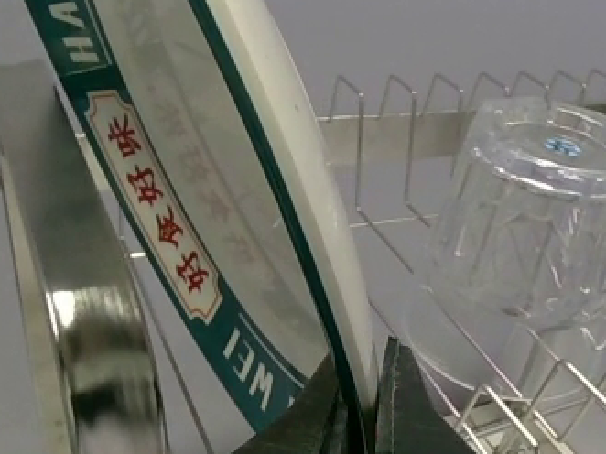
For this image, determine the depth of the surface at (400, 30). I need it in millimetres. Just the number.
Answer: 484
For this image, determine the depth of the surface at (581, 132). I need it in millimetres. Just the number.
Answer: 250
For this image, determine the depth of the surface at (152, 185). I need it in millimetres. Just the number.
Answer: 200
For this image, determine the depth of the surface at (473, 182). I need it in millimetres. Just the number.
Answer: 248
For this image, determine the depth of the surface at (416, 30). I need it in millimetres. Just the number.
Answer: 488
For this image, determine the depth of the surface at (515, 242). I need it in millimetres. Just the number.
Answer: 242
distance from camera to the surface at (246, 381)? I need it in millimetres. Just the number.
Answer: 199
